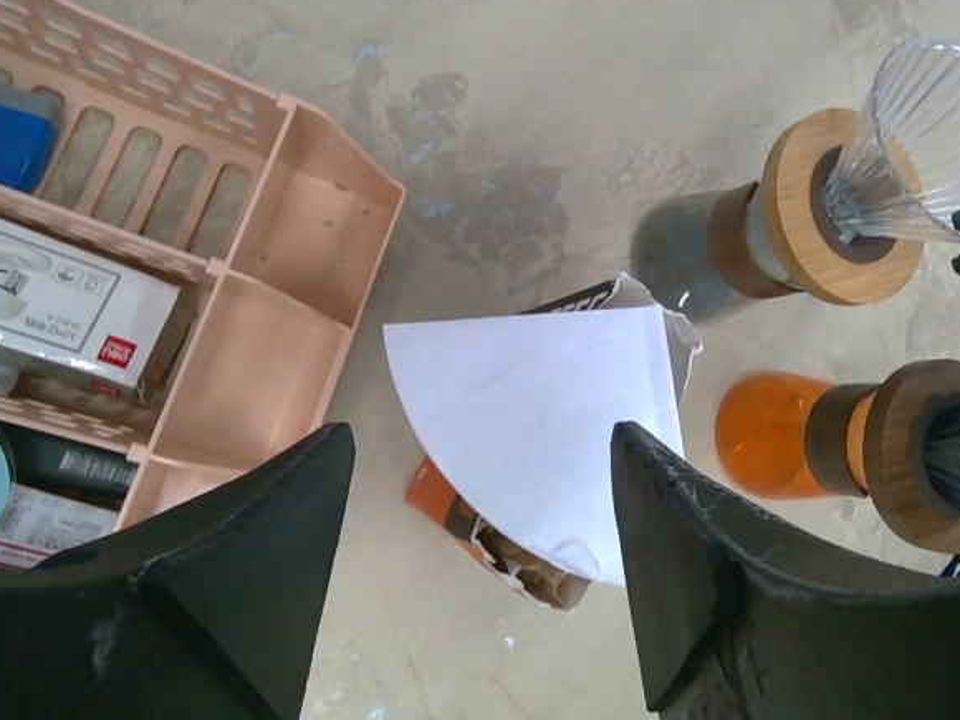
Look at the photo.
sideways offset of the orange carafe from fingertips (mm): right 170
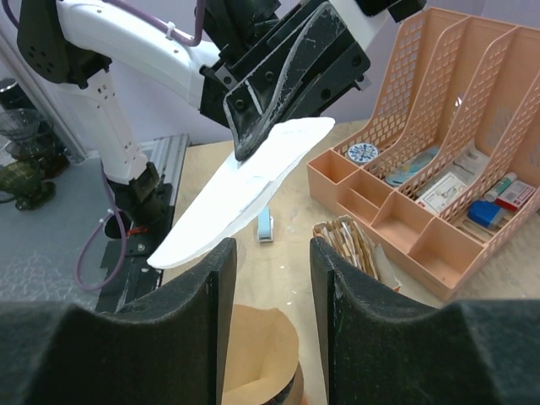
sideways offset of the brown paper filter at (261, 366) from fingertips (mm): left 10
